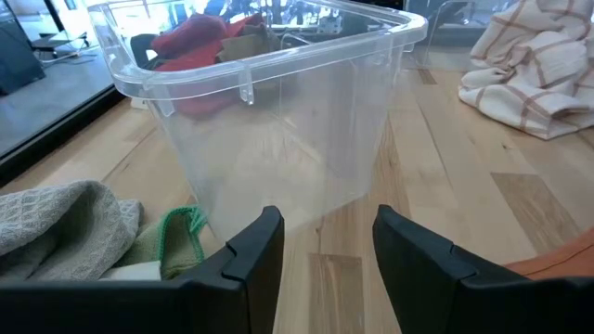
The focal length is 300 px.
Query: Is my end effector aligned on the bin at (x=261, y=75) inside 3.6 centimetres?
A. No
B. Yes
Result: A. No
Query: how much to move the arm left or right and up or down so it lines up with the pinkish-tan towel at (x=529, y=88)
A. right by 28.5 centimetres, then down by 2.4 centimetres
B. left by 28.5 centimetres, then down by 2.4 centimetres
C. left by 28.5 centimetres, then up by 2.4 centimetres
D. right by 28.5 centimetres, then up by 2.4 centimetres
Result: D. right by 28.5 centimetres, then up by 2.4 centimetres
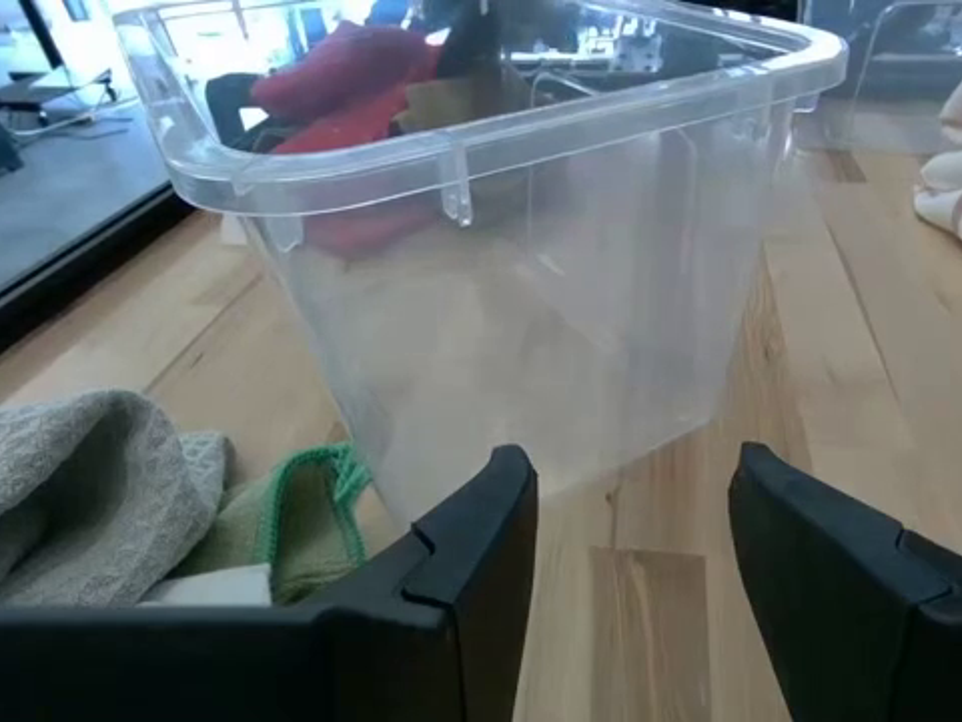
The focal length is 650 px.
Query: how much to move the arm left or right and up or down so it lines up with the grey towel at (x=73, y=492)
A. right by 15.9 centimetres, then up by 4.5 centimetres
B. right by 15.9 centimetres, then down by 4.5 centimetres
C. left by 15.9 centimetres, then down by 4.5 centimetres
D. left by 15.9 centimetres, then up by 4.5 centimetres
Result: C. left by 15.9 centimetres, then down by 4.5 centimetres
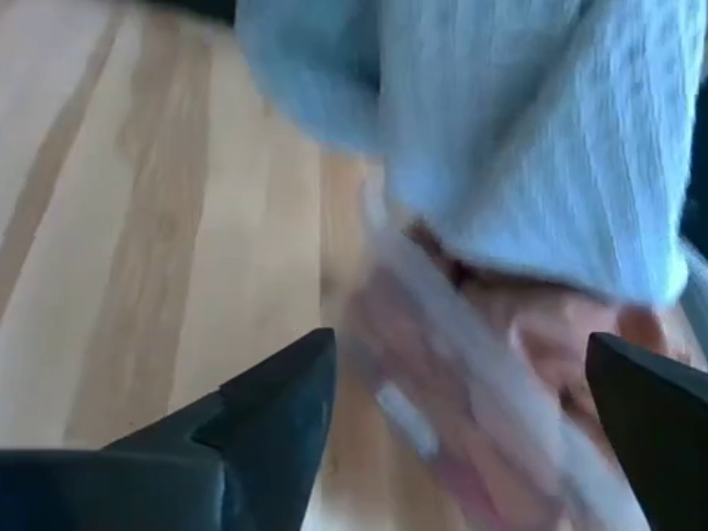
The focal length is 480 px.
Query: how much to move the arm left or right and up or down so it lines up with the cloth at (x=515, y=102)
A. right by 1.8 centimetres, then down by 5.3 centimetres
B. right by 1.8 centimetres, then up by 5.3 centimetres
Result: B. right by 1.8 centimetres, then up by 5.3 centimetres
